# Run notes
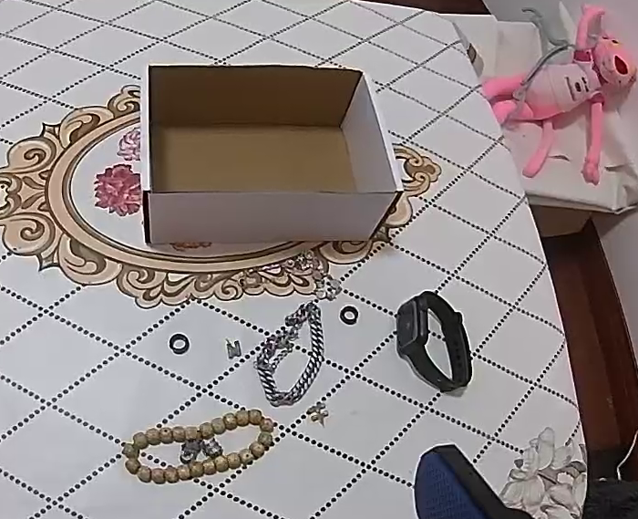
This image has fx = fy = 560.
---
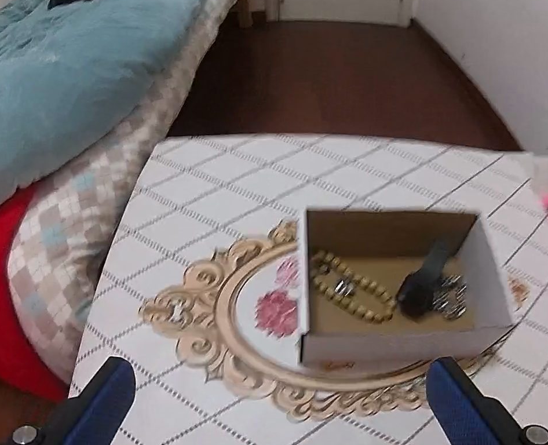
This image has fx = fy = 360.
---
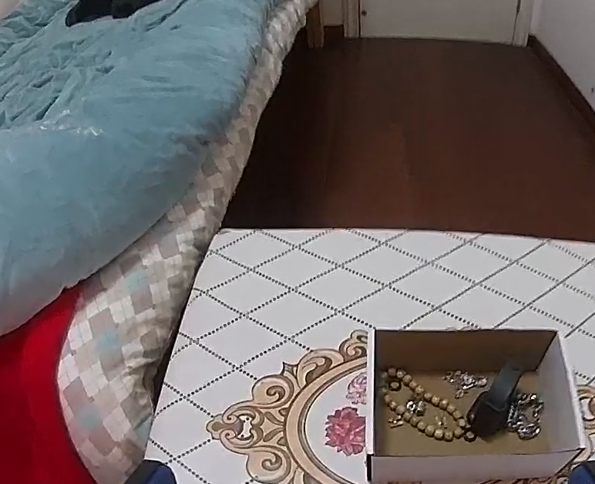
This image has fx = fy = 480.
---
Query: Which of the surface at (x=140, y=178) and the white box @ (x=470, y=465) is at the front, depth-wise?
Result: the white box @ (x=470, y=465)
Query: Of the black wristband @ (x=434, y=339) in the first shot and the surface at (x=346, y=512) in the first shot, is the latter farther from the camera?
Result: no
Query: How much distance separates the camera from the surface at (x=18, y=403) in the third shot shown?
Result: ~45.1 cm
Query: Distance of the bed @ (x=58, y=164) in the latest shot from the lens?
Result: ~52.0 cm
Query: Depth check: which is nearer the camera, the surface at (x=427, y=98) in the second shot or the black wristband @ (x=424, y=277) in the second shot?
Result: the black wristband @ (x=424, y=277) in the second shot
